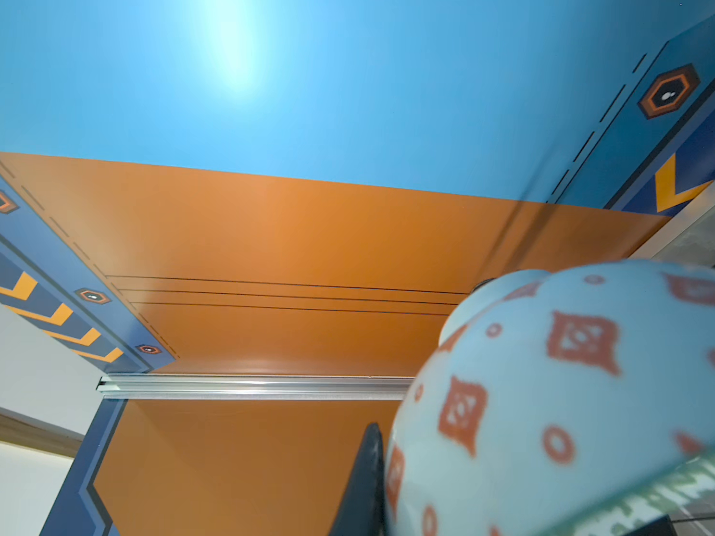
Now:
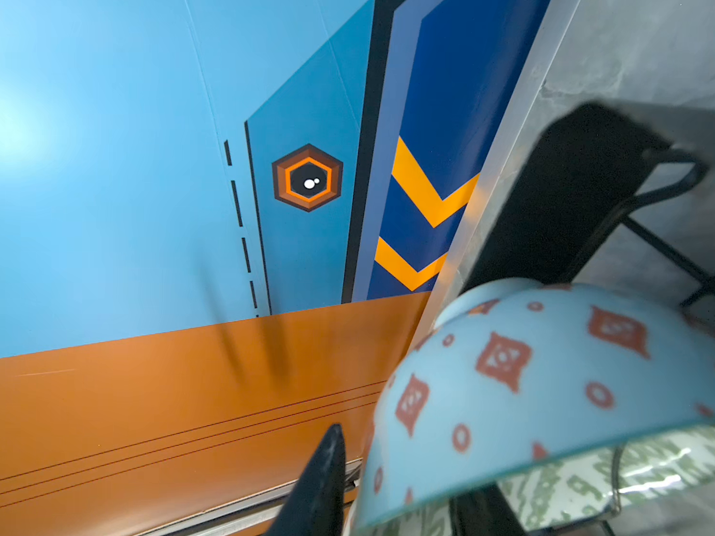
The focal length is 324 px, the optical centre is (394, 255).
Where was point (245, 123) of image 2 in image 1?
[667, 42]
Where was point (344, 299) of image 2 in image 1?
[607, 204]
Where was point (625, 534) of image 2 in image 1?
out of view
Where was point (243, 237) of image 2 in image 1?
[593, 131]
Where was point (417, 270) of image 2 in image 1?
[676, 192]
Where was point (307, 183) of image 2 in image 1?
[665, 95]
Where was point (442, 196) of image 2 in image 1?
out of view
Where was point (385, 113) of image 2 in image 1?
out of view
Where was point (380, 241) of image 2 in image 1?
[671, 157]
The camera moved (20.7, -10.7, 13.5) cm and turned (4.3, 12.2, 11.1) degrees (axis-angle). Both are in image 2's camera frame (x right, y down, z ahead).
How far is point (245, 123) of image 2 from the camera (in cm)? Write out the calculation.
In image 1: (667, 42)
Lens distortion: small, but non-square pixels can throw off triangulation
Depth by eye ≈ 17.5 cm
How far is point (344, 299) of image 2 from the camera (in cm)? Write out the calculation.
In image 1: (607, 204)
Lens distortion: small
Corrected for the turn = (607, 204) rotated by (-4.3, -12.2, -11.1) degrees = (508, 203)
Parallax in x = 508 − 344 = 164 px
Pixels from centre = 508 − 394 = 114 px
Depth = (focal length × move right − pixels from centre × move ahead) ÷ parallax = (324 × 20.7 − 114 × 13.5) ÷ 164 = (6706.8 − 1539) ÷ 164 = 5167.8 ÷ 164 = 31.5 cm
